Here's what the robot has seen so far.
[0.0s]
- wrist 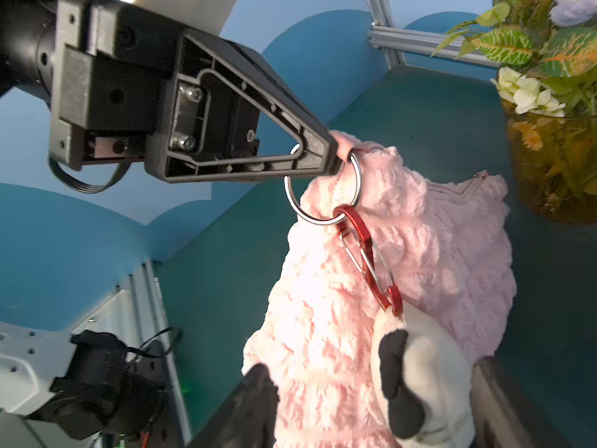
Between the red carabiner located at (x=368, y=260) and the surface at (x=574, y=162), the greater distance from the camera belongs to the surface at (x=574, y=162).
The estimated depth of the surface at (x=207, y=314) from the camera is 61.5 cm.
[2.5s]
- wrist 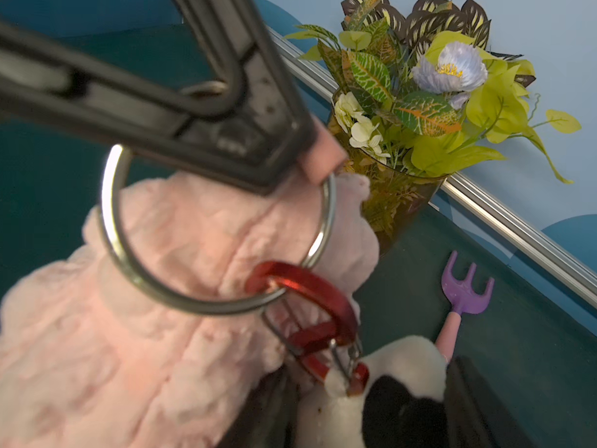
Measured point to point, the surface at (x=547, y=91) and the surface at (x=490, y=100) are 20.8 cm apart.
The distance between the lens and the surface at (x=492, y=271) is 50.6 cm.
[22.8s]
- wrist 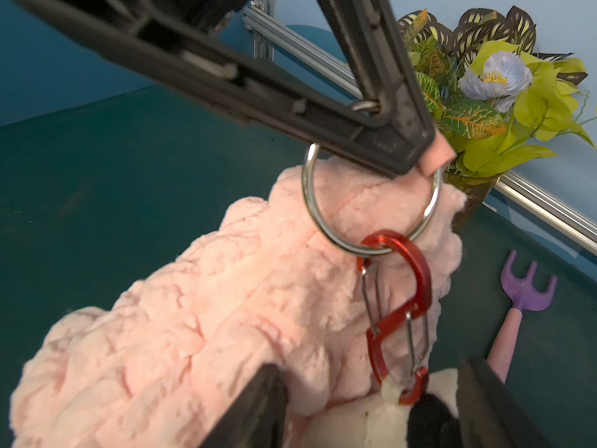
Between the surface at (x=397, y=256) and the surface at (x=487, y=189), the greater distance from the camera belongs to the surface at (x=487, y=189).
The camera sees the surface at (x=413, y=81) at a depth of 7.7 cm.
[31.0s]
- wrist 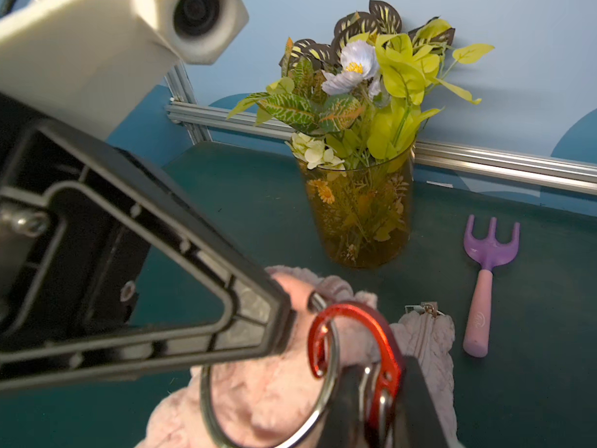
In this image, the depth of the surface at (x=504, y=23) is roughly 37.7 cm.
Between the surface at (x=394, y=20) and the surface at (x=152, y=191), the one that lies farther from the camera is the surface at (x=394, y=20).
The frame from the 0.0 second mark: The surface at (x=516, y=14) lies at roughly 29.9 cm from the camera.
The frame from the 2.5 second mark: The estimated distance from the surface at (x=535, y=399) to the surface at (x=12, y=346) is 51.2 cm.
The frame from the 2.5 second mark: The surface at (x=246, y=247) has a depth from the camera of 7.0 cm.
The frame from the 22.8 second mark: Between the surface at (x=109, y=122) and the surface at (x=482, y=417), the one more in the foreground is the surface at (x=482, y=417).
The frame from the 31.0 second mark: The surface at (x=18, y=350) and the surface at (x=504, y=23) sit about 52.1 cm from each other.
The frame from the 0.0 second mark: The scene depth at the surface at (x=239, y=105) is 17.7 cm.
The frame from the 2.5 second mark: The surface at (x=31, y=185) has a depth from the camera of 42.5 cm.
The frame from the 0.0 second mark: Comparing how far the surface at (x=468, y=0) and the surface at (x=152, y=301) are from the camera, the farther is the surface at (x=152, y=301).
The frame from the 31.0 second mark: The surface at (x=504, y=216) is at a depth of 48.3 cm.
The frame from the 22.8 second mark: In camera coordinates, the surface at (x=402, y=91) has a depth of 8.0 cm.
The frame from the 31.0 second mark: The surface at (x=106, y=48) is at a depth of 11.5 cm.
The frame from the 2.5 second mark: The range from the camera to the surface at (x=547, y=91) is 37.8 cm.
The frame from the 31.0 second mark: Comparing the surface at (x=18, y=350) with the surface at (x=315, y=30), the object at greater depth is the surface at (x=315, y=30).
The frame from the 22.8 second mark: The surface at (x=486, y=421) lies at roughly 7.0 cm from the camera.
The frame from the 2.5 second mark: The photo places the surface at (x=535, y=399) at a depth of 39.0 cm.
